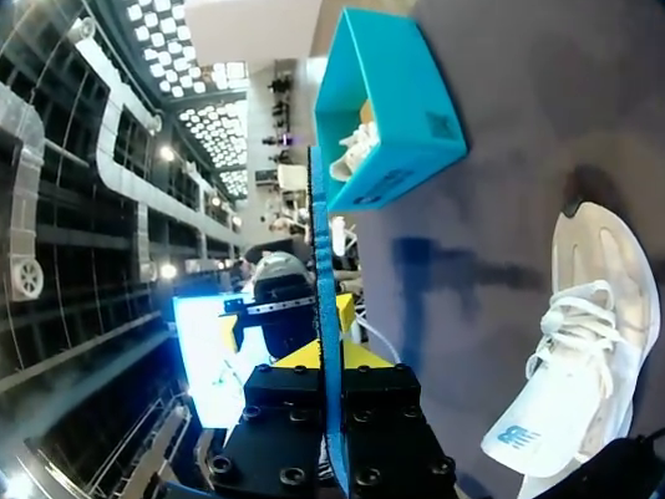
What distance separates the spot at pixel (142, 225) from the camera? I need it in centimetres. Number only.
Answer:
538.1
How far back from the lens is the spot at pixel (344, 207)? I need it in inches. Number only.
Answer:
23.8
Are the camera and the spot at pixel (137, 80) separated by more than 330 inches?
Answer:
Nope.
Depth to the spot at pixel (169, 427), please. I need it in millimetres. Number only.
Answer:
4769
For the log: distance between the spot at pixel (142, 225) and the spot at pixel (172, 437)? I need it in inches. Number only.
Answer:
225.8
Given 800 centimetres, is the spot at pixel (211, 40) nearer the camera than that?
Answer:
Yep.
